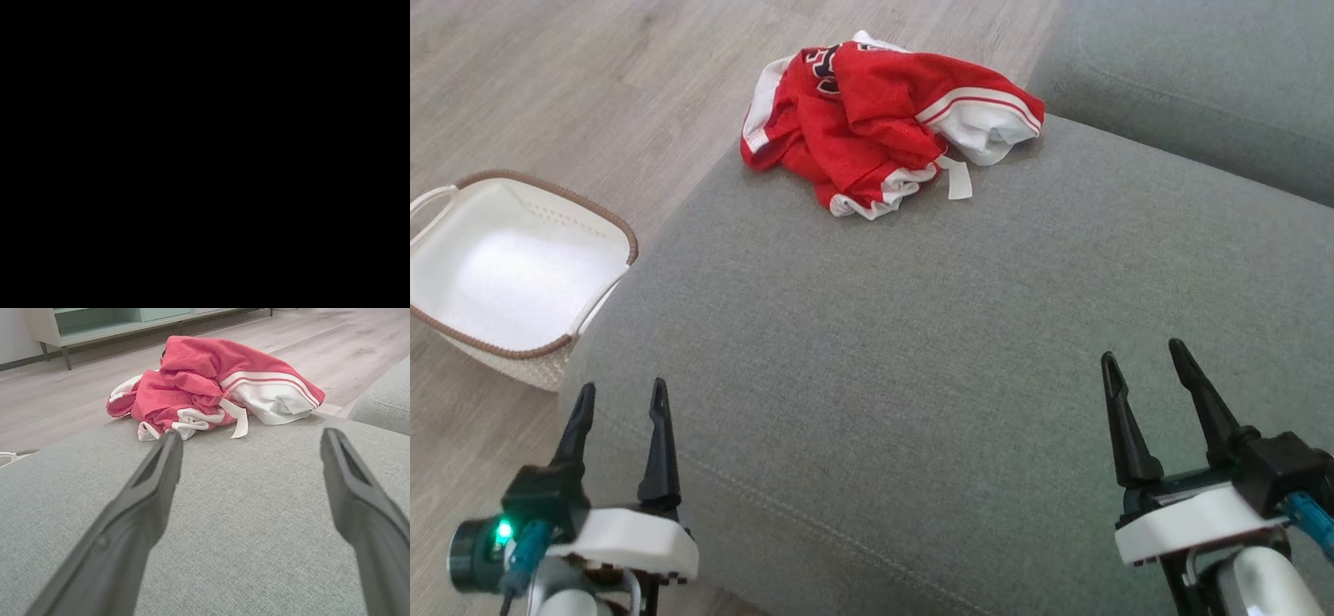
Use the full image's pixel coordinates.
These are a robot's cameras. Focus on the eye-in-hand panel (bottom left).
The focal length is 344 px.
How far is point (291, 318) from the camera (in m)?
3.069
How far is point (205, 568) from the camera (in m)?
0.238
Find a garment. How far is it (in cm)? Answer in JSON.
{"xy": [211, 386], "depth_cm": 40.5}
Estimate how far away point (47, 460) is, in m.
0.403
